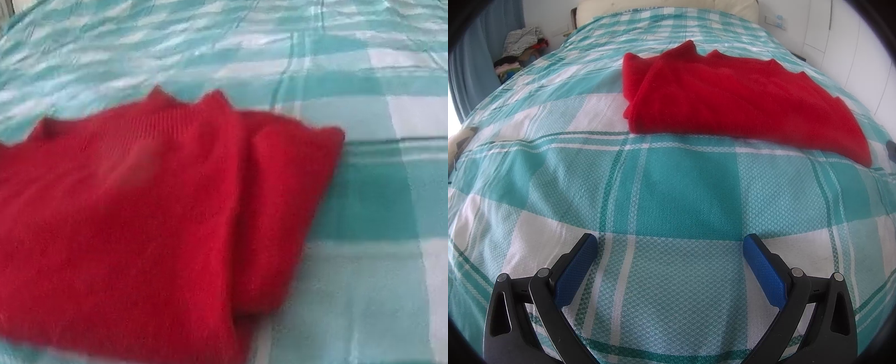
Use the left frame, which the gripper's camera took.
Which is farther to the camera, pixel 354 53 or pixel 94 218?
pixel 354 53

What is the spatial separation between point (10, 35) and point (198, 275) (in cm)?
169.3

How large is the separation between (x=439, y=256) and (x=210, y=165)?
144mm

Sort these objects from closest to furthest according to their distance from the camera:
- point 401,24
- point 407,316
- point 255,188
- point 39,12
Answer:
point 407,316 < point 255,188 < point 401,24 < point 39,12

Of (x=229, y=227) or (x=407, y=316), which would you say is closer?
(x=407, y=316)

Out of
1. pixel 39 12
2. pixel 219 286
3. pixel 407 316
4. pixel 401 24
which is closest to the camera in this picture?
pixel 407 316

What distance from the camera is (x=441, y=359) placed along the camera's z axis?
131 millimetres

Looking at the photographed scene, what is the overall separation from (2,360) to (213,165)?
0.539 feet

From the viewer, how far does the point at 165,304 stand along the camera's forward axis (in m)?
0.174

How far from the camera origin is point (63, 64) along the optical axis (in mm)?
840

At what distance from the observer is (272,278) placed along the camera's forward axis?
17.5cm

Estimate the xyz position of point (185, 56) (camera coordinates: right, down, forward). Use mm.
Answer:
(-58, -198, 619)

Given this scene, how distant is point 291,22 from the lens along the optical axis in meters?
0.776

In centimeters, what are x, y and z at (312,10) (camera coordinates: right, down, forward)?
(19.4, -40.1, 87.2)

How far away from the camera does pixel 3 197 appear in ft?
0.954

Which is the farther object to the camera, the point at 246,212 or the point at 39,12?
the point at 39,12

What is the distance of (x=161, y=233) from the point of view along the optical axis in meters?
0.213

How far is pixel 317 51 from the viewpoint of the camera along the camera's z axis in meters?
0.482

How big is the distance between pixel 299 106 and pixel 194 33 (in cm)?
56.1

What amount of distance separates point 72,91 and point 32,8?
1.273 metres

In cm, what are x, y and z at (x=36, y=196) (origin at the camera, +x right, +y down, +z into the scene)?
(-13.4, 0.5, 27.5)

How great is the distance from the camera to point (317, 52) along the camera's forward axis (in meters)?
0.484

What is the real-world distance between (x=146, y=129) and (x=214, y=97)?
60mm
